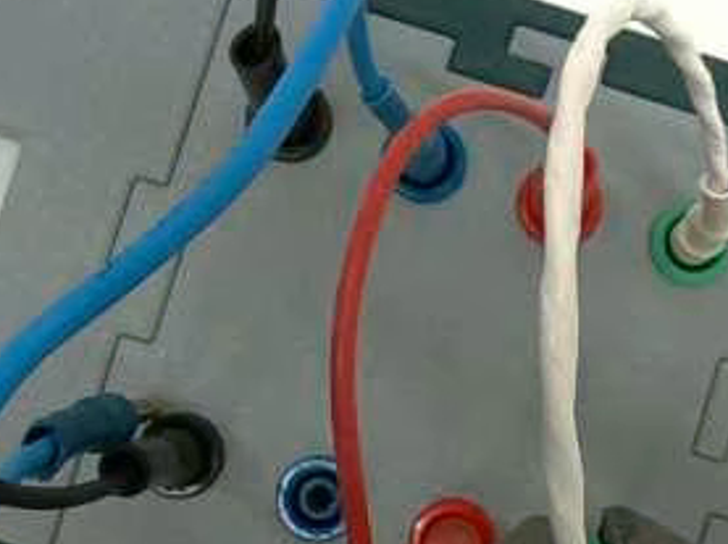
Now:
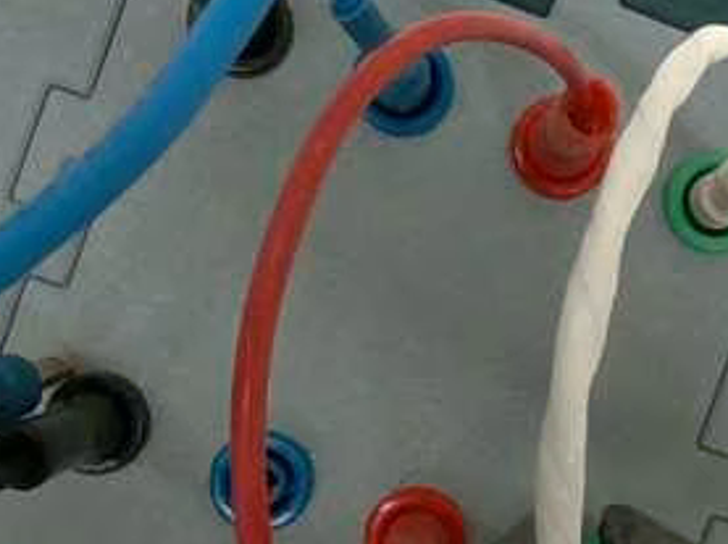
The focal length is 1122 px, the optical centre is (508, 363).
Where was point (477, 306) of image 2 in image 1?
[495, 342]
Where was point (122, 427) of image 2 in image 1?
[202, 454]
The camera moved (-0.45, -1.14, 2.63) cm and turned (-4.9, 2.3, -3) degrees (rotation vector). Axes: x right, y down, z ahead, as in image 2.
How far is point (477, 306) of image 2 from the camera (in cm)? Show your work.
Same point in image 1: (495, 342)
Lens distortion: small
With the camera's turn undone = (495, 342) rotated by (4.9, -2.3, 3) degrees = (453, 244)
Shift in y = 244 - 306 = -62 px
Pixels from centre = 244 - 363 = -119 px
Depth = (focal length * move down - pixels from centre * move ahead) / shift = (1122 * (-1.14) - (-119) * 2.63) / (-62) = (-1279.08 - (-312.97)) / (-62) = -966.11 / (-62) = 15.6 cm
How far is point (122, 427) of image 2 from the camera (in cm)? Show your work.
Same point in image 1: (202, 454)
Lens distortion: small
With the camera's turn undone = (202, 454) rotated by (4.9, -2.3, 3) degrees = (152, 341)
Shift in y = 341 - 427 = -86 px
Pixels from centre = 341 - 363 = -22 px
Depth = (focal length * move down - pixels from centre * move ahead) / shift = (1122 * (-1.14) - (-22) * 2.63) / (-86) = (-1279.08 - (-57.86)) / (-86) = -1221.22 / (-86) = 14.2 cm
